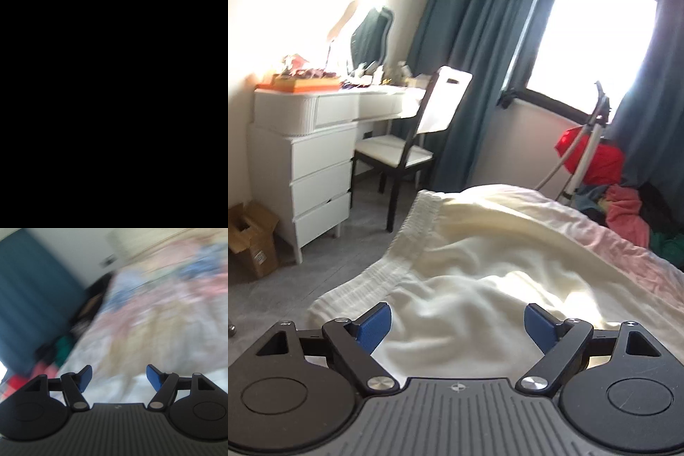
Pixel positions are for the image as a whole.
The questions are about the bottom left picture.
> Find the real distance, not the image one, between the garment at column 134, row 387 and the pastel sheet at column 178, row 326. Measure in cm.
20.4 cm
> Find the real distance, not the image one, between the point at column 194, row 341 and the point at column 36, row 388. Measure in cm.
30.6 cm
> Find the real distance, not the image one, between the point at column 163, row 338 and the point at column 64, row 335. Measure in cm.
106.1 cm
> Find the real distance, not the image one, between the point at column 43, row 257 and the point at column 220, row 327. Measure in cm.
216.3 cm
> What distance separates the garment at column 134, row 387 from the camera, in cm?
30.8 cm
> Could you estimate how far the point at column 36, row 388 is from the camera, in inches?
3.0 in
